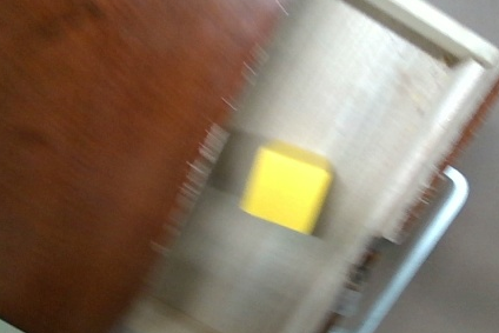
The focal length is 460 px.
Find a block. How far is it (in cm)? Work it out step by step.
Location: (287, 190)
Opposite edges: (250, 172), (325, 200)
Size in the image = sqrt((325 - 250)^2 + (200 - 172)^2) = 80 px
Actual size ≈ 5.7 cm
Depth = focal length * actual size / size in the image = 460 * 5.7 / 80 = 32.8 cm
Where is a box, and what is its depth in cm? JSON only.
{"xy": [51, 81], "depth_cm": 28.0}
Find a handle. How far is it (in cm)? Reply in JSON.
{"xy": [414, 259], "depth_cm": 35.0}
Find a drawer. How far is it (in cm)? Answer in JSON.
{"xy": [215, 294], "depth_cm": 39.8}
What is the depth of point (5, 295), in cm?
32.1
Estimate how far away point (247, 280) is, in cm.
39.4
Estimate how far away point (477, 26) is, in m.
0.436
